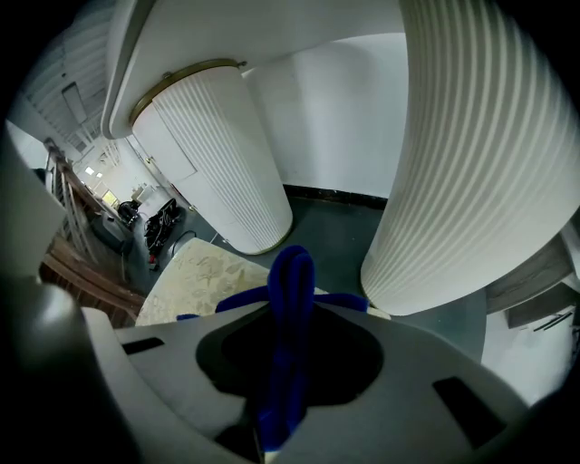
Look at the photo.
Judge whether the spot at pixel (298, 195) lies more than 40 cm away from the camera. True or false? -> True.
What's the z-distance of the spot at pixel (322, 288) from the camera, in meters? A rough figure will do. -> About 0.53 m.
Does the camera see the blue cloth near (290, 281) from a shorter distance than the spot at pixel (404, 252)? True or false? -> True.
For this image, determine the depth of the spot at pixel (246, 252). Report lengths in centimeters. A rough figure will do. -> The spot at pixel (246, 252) sits about 68 cm away.
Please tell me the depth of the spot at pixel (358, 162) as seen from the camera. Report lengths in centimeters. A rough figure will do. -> 54 cm, roughly.
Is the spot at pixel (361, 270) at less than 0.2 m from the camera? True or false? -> False.
